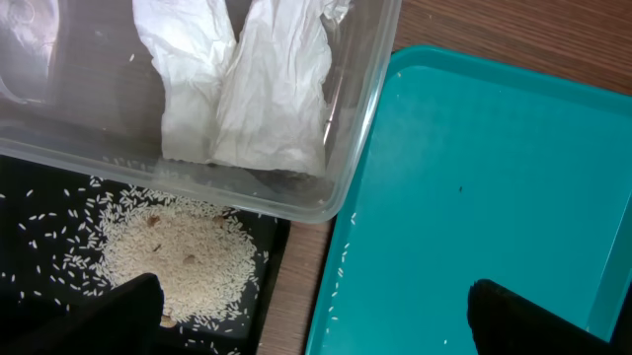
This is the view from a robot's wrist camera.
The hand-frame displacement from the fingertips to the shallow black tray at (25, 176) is 25.4 cm to the left, 4.8 cm down and 17.9 cm forward.
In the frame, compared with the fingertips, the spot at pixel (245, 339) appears lower.
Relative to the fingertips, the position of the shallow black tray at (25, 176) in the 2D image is higher.
